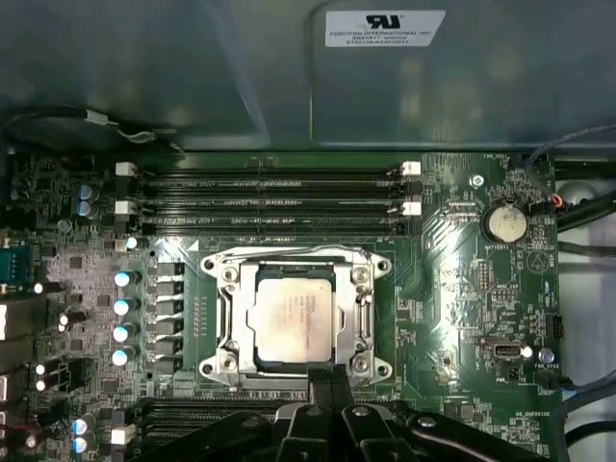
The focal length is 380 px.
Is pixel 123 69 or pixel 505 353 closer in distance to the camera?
pixel 123 69

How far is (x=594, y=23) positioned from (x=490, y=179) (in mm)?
113

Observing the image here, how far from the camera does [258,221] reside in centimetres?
20.8

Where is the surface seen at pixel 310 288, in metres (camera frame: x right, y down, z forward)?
(0.002, 0.028, 0.198)

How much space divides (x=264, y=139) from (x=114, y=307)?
0.387 ft

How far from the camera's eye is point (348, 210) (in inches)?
8.13

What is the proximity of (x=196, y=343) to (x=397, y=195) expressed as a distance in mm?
132

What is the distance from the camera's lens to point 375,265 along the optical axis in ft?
0.67

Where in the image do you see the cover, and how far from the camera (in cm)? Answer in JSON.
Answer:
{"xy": [297, 318], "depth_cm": 19.8}

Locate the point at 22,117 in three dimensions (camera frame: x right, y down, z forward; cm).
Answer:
(-11.5, -4.8, 15.4)

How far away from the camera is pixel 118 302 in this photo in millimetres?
199

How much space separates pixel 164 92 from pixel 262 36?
5.9cm

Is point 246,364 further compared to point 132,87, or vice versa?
point 246,364

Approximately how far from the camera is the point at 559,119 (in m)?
0.17

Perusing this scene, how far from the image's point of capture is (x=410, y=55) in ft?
0.38

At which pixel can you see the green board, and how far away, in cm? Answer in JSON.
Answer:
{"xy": [452, 318], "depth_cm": 20.5}

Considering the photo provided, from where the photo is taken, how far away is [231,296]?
204mm

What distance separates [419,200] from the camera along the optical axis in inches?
7.54

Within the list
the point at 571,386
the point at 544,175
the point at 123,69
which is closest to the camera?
the point at 123,69
